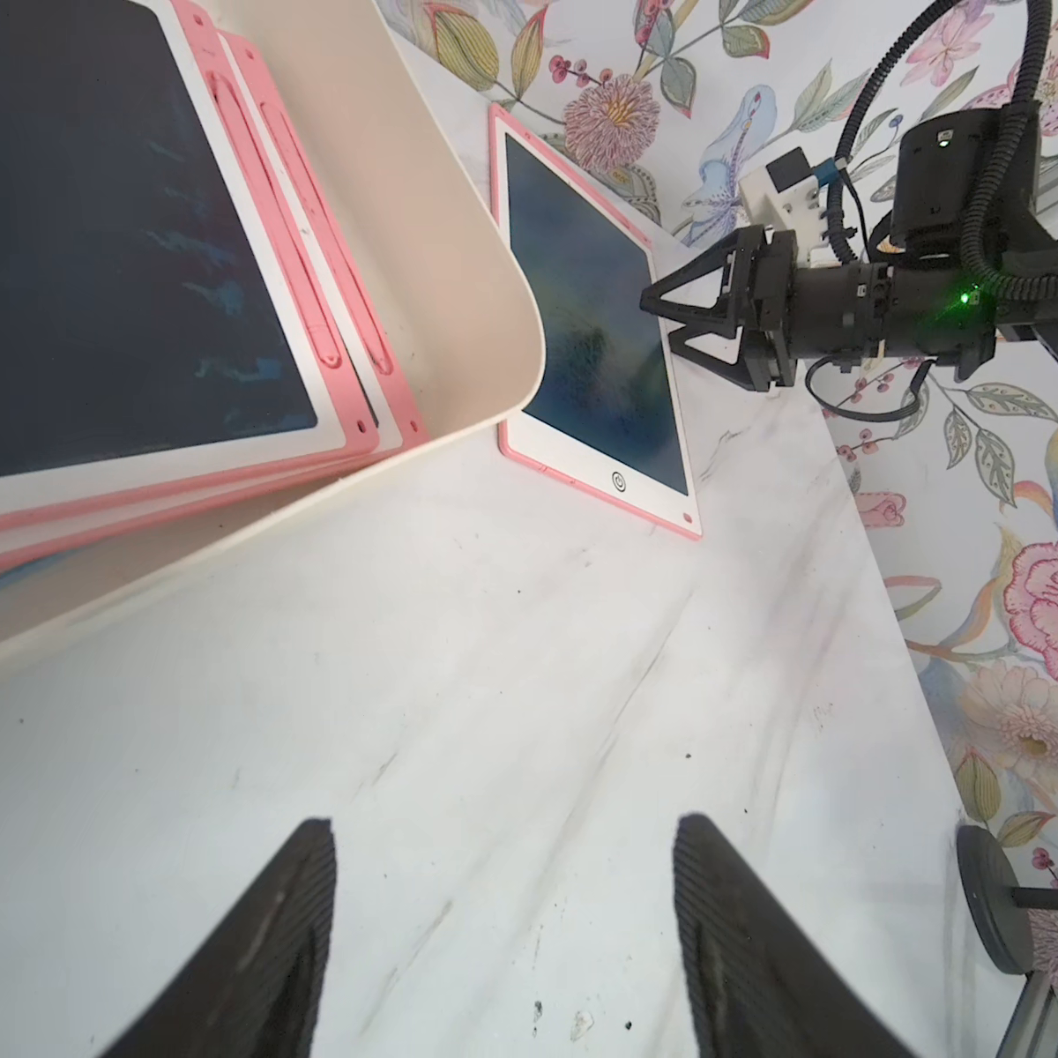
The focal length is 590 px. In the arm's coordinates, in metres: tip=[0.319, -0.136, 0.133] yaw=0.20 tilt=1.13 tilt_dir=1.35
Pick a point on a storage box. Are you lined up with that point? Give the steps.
Storage box: at (461, 241)
Where the gripper would land if lowered straight down: (241, 860)
Error right in the image: about 0.023 m
Error up in the image: about 0.214 m
Image right, in the arm's axes = (cos(yaw), sin(yaw)) = (cos(0.20), sin(0.20)) = (0.980, 0.199)
Image up, in the arm's axes = (-sin(yaw), cos(yaw)) = (-0.199, 0.980)
Move = error right * image right + error up * image up = 0.023 * (0.980, 0.199) + 0.214 * (-0.199, 0.980) = (-0.020, 0.214) m
Goal = tip + move = (0.319, -0.136) + (-0.020, 0.214) = (0.299, 0.078) m
Distance to move = sqrt((-0.020)^2 + 0.214^2) = 0.215 m
Lined up (within 0.02 m)? 0.215 >= 0.02, so no
